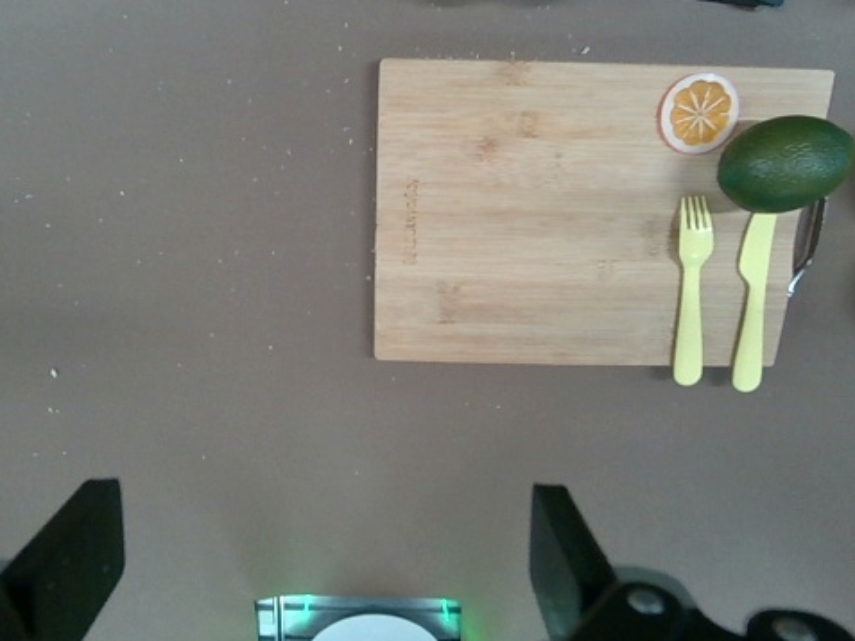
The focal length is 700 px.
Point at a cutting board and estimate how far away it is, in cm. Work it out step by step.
Pixel: (531, 183)
Edges: (600, 364), (606, 65)
Apparent size = √((606 - 600)² + (364 - 65)²) = 299 px
Real size ≈ 23.5 cm
Depth = focal length × real size / apparent size = 700 × 23.5 / 299 = 55.0 cm
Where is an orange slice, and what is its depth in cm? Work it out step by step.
Pixel: (699, 110)
Edges: (658, 113), (737, 113)
Apparent size = 737 - 658 = 79 px
Real size ≈ 5.7 cm
Depth = focal length × real size / apparent size = 700 × 5.7 / 79 = 50.5 cm
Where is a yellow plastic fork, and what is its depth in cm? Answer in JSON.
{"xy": [694, 237], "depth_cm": 51.8}
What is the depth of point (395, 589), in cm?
65.3
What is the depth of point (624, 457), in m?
0.606
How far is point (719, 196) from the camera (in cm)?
51.9
